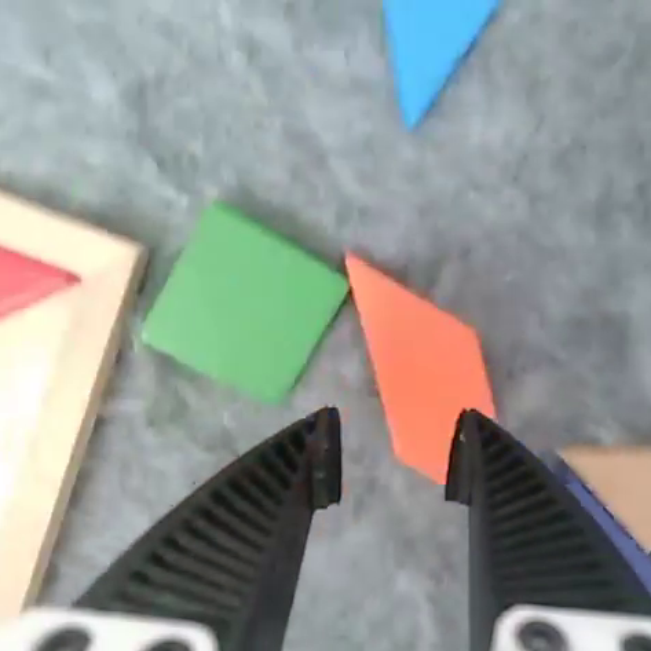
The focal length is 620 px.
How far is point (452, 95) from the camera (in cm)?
14.6
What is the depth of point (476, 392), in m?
0.151
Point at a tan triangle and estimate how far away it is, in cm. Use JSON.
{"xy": [650, 482], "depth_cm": 15.5}
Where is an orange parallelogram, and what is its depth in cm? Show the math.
Pixel: (420, 361)
Edge pixels: (375, 373), (480, 345)
Apparent size = √((480 - 375)² + (373 - 345)²) = 109 px
Actual size ≈ 2.6 cm
Depth = focal length × actual size / apparent size = 620 × 2.6 / 109 = 14.8 cm
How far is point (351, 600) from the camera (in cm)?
16.1
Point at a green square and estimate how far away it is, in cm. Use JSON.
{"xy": [245, 300], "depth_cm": 14.0}
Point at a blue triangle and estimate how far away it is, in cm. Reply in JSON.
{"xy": [430, 44], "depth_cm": 13.6}
